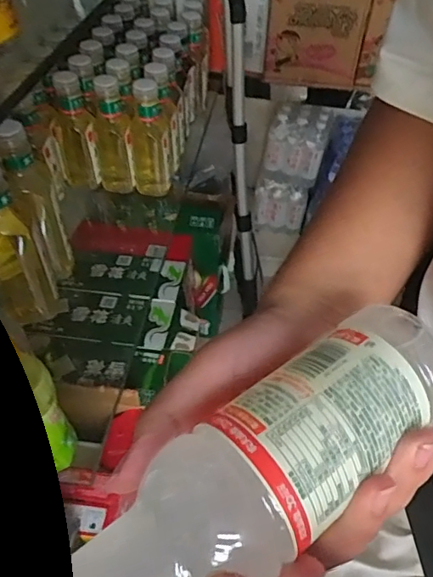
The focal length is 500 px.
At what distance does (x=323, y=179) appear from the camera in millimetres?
1652

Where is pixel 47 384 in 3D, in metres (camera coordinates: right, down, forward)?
(-0.170, 0.097, 0.515)

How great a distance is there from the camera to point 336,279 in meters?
0.275

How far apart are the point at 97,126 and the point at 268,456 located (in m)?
0.831

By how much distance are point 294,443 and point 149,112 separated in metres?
0.783

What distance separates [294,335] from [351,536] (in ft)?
0.305

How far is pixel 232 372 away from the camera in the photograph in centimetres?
22.2

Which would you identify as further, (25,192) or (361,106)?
(361,106)

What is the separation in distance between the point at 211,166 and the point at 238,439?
3.579 ft

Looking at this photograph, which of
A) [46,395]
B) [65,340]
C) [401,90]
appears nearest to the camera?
[401,90]

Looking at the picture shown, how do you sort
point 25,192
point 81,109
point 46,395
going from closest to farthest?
point 46,395 → point 25,192 → point 81,109

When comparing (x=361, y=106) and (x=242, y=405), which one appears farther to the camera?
(x=361, y=106)

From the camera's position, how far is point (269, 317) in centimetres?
24.6

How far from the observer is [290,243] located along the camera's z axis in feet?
5.855

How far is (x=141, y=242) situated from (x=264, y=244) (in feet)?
2.280

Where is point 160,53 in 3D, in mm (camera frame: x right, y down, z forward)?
(-99, -425, 915)

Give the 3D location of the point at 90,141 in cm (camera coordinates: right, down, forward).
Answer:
(-22.4, -26.4, 91.9)

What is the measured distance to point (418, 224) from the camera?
0.288 m

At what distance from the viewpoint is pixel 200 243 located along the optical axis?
1.214 m

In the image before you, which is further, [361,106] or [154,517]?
[361,106]

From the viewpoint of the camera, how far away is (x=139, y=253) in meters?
1.153

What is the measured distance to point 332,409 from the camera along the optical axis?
18.7 centimetres

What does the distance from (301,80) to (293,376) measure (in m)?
1.200
